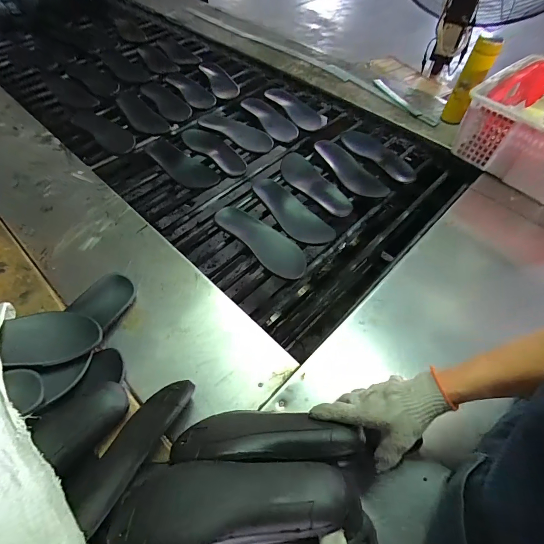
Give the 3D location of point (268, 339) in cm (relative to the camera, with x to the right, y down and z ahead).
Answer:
(-0.7, 12.7, 60.3)

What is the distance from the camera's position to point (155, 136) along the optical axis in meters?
0.984

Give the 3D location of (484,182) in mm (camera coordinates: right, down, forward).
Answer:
(557, -235, 855)

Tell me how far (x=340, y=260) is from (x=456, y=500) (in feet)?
2.435

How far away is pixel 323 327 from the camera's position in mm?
1382

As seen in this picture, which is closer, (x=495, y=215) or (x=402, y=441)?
(x=402, y=441)

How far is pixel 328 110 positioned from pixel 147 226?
736 millimetres

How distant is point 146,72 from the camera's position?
1.163m

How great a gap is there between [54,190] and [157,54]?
76.8 cm

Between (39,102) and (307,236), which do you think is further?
(39,102)

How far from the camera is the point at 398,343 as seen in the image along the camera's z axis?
0.605 meters

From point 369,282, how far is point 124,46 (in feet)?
4.636

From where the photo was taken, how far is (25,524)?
35.5cm

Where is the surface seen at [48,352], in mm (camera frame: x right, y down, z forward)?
(-357, 129, 506)

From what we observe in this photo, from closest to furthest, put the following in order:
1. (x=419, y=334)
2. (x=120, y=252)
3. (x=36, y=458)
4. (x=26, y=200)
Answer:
(x=36, y=458)
(x=419, y=334)
(x=120, y=252)
(x=26, y=200)

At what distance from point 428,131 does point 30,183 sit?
112.2 cm

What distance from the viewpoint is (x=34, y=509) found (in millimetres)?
368

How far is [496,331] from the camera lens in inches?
26.01

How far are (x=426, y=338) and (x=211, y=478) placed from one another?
448 millimetres

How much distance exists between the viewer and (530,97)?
924mm

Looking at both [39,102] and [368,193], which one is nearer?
[368,193]

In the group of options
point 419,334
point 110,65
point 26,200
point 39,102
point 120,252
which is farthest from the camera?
point 110,65

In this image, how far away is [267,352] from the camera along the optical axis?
0.593 metres
